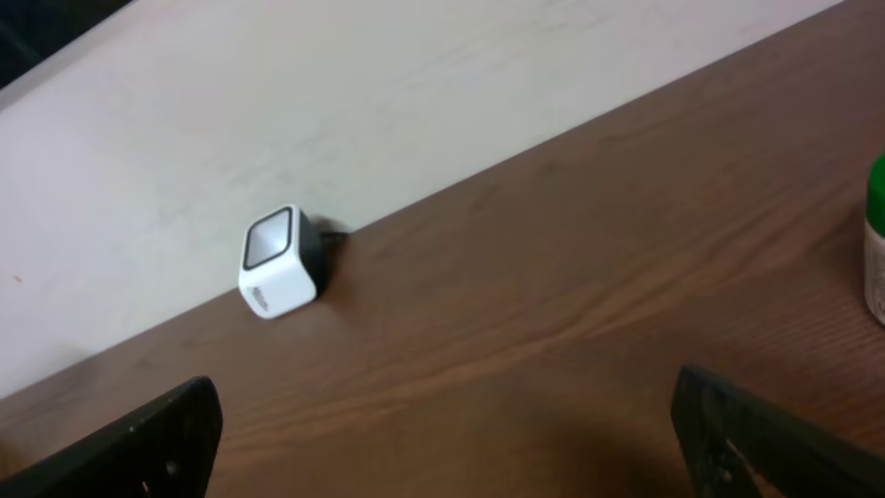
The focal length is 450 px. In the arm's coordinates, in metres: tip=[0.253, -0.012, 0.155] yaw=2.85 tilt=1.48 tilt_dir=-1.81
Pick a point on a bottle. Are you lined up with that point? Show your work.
Bottle: at (874, 256)
Spot straight below the gripper: below the picture
Error right in the picture ≈ 0.163 m
Error up in the picture ≈ 0.113 m
Picture right, in the arm's axes = (cos(yaw), sin(yaw)) = (cos(2.85), sin(2.85)) = (-0.958, 0.287)
Picture up, in the arm's axes = (-sin(yaw), cos(yaw)) = (-0.287, -0.958)
Move = error right × picture right + error up × picture up = 0.163 × (-0.958, 0.287) + 0.113 × (-0.287, -0.958) = (-0.189, -0.061) m
New position = tip + move = (0.253, -0.012) + (-0.189, -0.061) = (0.064, -0.073) m
Distance to move = √((-0.189)² + (-0.061)²) = 0.199 m
Lined up (within 0.02 m)? 0.199 ≥ 0.02, so no
